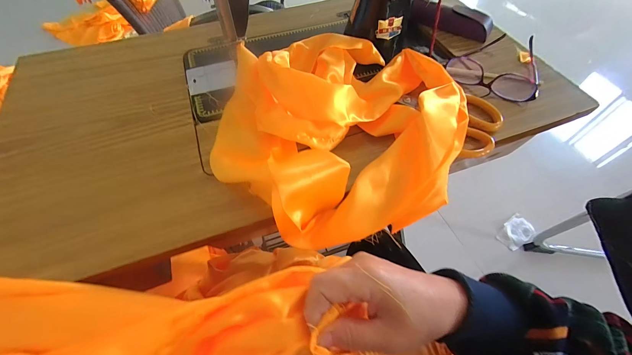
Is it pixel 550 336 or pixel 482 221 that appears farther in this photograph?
pixel 482 221

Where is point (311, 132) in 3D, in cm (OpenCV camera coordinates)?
(-0.5, -5.4, 32.7)

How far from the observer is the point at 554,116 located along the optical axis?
1.250 ft

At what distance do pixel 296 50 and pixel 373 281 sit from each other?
0.344 metres

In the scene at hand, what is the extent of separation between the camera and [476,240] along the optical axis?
1030 mm

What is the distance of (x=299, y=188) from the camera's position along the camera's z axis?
25.8 cm

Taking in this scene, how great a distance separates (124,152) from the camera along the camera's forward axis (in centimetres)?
34.3

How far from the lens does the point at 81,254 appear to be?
0.269m

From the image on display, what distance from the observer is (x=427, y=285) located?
0.213 metres

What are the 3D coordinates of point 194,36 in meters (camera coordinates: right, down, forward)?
(-0.218, -0.253, 0.494)

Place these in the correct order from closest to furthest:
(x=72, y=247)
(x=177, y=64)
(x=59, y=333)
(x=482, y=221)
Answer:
(x=59, y=333) < (x=72, y=247) < (x=177, y=64) < (x=482, y=221)

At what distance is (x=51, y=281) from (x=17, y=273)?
3.3 cm

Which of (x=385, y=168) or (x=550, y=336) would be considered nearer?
(x=550, y=336)

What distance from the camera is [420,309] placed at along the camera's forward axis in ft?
0.647

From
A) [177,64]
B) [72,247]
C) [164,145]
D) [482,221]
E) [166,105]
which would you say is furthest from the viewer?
[482,221]

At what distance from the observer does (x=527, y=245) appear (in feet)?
3.285

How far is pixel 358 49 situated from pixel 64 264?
0.430 meters

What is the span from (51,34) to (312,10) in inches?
87.86

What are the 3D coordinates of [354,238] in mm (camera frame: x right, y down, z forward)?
(47, 76, 341)

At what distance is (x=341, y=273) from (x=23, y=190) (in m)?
0.372

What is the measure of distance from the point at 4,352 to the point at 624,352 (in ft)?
1.635

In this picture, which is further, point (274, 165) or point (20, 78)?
point (20, 78)

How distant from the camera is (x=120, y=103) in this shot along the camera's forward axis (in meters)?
0.393
